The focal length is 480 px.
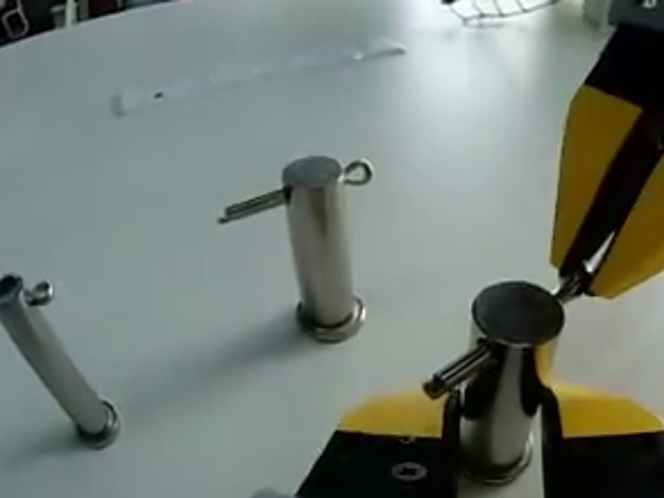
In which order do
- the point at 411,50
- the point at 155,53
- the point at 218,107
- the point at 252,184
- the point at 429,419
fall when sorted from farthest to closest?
the point at 155,53
the point at 411,50
the point at 218,107
the point at 252,184
the point at 429,419

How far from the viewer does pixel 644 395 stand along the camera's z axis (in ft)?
0.447

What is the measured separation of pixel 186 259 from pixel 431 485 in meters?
0.172

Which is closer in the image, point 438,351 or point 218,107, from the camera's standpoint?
point 438,351

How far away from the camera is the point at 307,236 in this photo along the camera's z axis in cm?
15.1

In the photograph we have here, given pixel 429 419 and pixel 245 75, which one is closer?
pixel 429 419

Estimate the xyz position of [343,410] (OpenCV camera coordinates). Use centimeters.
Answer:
(0.1, 5.3, 15.3)

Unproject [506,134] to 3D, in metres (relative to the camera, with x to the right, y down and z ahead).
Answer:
(0.116, -0.077, 0.300)

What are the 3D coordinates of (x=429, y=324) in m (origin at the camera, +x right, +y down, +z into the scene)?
(0.036, 0.029, 0.178)

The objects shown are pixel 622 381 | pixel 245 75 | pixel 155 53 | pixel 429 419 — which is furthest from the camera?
pixel 155 53

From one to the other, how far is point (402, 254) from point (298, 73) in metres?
0.268

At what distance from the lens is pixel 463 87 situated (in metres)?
0.375

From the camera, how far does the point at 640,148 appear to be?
0.095 meters

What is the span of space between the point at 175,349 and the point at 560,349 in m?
0.145

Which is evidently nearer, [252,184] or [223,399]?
[223,399]

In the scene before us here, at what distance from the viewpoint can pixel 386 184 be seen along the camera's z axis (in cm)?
26.0

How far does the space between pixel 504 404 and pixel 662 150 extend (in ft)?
0.243

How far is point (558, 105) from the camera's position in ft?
1.114

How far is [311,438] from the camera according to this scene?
146 mm

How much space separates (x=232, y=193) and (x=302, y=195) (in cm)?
13.0

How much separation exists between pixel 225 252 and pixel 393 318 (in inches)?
3.42

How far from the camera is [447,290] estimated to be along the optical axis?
0.627ft

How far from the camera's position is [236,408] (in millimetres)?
157
